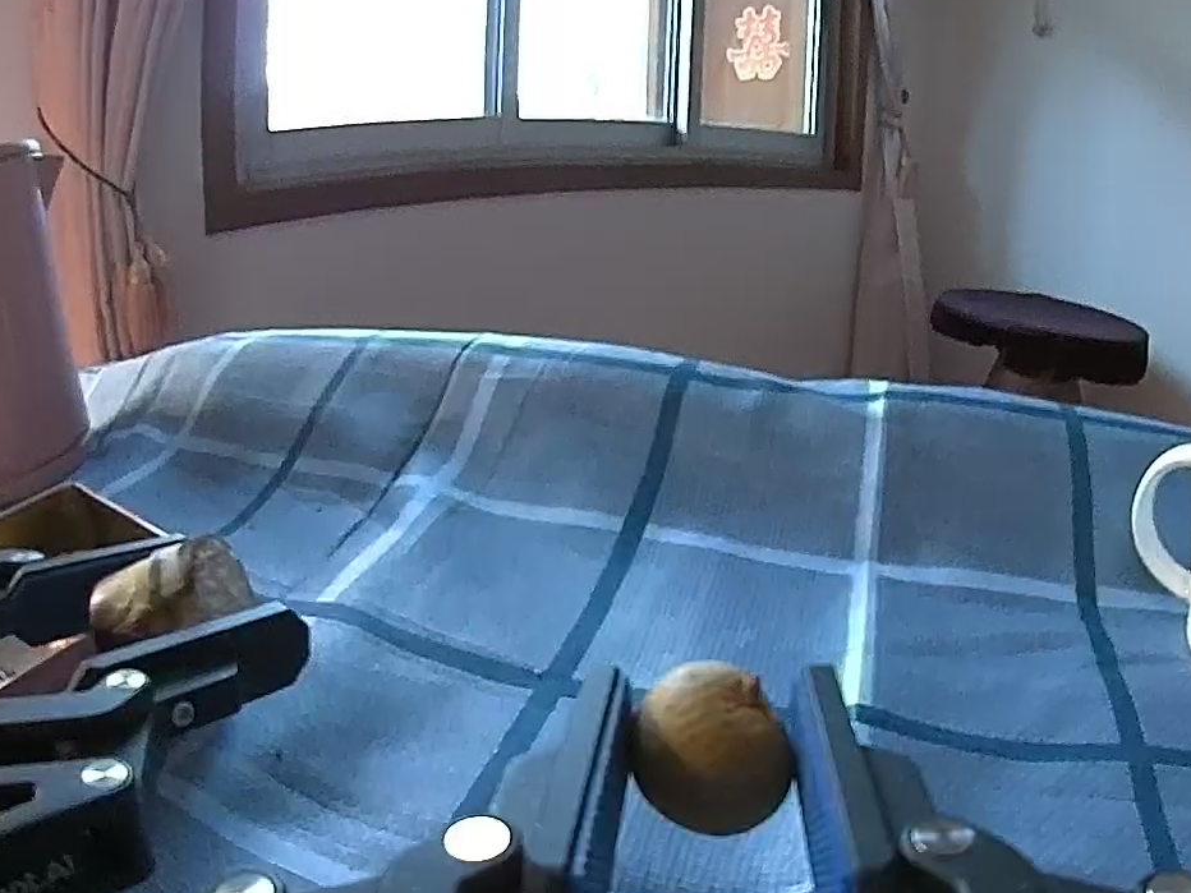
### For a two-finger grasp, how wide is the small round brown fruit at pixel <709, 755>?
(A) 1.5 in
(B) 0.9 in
(B)

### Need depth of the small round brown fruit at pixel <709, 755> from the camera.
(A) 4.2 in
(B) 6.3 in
(A)

